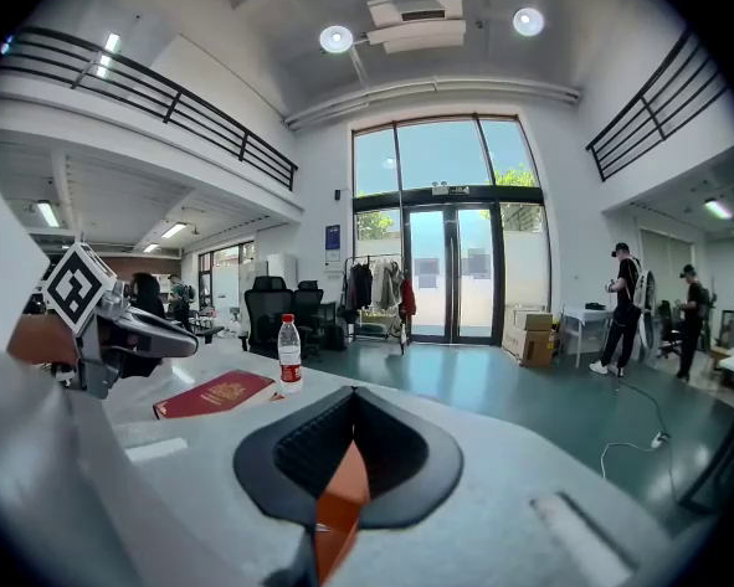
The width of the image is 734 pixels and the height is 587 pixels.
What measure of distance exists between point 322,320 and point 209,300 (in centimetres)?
449.6

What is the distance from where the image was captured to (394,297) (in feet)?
9.03

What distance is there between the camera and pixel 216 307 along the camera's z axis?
432.4 centimetres

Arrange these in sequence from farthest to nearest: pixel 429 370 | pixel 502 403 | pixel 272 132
1. pixel 272 132
2. pixel 429 370
3. pixel 502 403

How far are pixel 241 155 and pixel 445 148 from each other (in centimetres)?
350.9

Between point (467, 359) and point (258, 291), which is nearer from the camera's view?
point (258, 291)

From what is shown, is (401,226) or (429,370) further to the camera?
(401,226)

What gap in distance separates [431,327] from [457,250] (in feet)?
4.46

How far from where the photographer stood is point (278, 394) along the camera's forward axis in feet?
1.48

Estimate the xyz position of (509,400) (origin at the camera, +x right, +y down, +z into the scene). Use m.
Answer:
(1.326, 0.975, 1.364)

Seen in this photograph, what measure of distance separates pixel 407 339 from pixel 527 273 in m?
2.32

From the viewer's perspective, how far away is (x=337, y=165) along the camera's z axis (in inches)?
126.61

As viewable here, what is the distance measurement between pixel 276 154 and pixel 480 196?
3.79 m

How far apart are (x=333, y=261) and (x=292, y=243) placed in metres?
1.03

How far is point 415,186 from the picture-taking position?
307.0cm

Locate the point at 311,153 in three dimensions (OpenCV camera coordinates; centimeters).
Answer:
(-116.4, -301.8, 337.3)

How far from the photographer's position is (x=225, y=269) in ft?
14.51

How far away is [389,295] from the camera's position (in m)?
2.69

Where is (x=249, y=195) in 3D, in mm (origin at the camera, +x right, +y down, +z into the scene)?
(-1774, -1503, 2358)

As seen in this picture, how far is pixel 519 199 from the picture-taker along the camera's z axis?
251.4 centimetres

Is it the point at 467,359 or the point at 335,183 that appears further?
the point at 335,183

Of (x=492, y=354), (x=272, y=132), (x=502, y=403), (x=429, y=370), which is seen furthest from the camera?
(x=272, y=132)

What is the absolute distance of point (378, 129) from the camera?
318.6 centimetres
